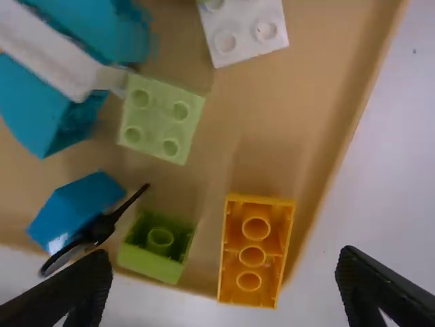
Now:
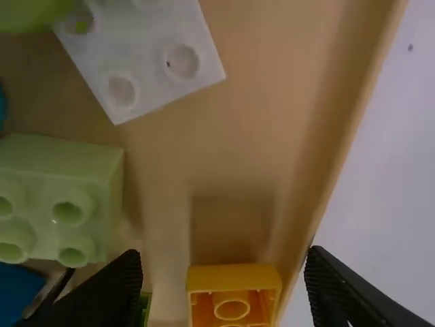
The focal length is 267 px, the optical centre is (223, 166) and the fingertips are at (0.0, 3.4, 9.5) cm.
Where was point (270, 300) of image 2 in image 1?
[287, 219]
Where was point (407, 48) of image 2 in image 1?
[412, 51]
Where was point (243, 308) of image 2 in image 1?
[265, 228]
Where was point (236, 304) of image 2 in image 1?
[260, 224]
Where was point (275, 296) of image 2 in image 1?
[291, 215]
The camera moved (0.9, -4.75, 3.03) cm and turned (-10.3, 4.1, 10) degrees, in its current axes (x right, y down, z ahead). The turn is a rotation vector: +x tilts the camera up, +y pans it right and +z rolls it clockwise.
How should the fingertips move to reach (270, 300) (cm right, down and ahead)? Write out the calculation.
Same point in image 1: (287, 219)
Lens distortion: small
With the camera's turn undone = (287, 219) rotated by (10.3, -4.1, -10) degrees = (270, 160)
Shift in y = 160 − 300 = -140 px
Pixels from centre = 160 − 166 = -6 px
Depth = (focal length × move down − pixels from centre × move ahead) / shift = (267 × (-4.75) − (-6) × 3.03) / (-140) = (-1268.25 − (-18.18)) / (-140) = -1250.07 / (-140) = 8.9 cm
Right of the camera = (x − centre x) × depth / focal length = (270 − 223) × 8.9 / 267 = 1.6 cm
Down from the camera = (y − centre y) × depth / focal length = (300 − 166) × 8.9 / 267 = 4.5 cm
From the fingertips = (right, down, depth) − fingertips = (1.6, 4.5, 8.9) − (0.0, 3.4, 9.5) = (1.6, 1.1, -0.6) cm
Between the fingers? yes
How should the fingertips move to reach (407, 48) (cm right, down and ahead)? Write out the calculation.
Same point in image 1: (412, 51)
Lens distortion: small
With the camera's turn undone = (412, 51) rotated by (10.3, -4.1, -10) degrees = (375, -37)
Shift in y = -37 − 48 = -85 px
Pixels from centre = -37 − 166 = -203 px
Depth = (focal length × move down − pixels from centre × move ahead) / shift = (267 × (-4.75) − (-203) × 3.03) / (-85) = (-1268.25 − (-615.09)) / (-85) = -653.16 / (-85) = 7.7 cm
Right of the camera = (x − centre x) × depth / focal length = (407 − 223) × 7.7 / 267 = 5.3 cm
Down from the camera = (y − centre y) × depth / focal length = (48 − 166) × 7.7 / 267 = -3.4 cm
From the fingertips = (right, down, depth) − fingertips = (5.3, -3.4, 7.7) − (0.0, 3.4, 9.5) = (5.3, -6.8, -1.8) cm
Between the fingers? no
